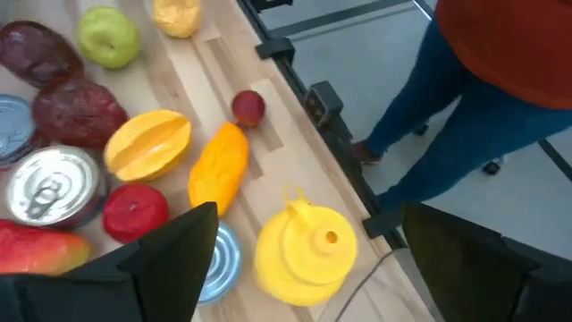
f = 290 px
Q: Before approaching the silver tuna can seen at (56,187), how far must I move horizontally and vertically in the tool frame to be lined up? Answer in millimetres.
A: left 252 mm; down 70 mm
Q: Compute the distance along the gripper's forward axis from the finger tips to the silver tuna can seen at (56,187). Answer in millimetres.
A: 175 mm
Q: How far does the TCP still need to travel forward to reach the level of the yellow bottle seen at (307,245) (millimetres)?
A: 46 mm
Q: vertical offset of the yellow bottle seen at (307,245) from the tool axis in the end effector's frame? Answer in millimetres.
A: down 47 mm
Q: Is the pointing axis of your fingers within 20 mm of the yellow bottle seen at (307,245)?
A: no
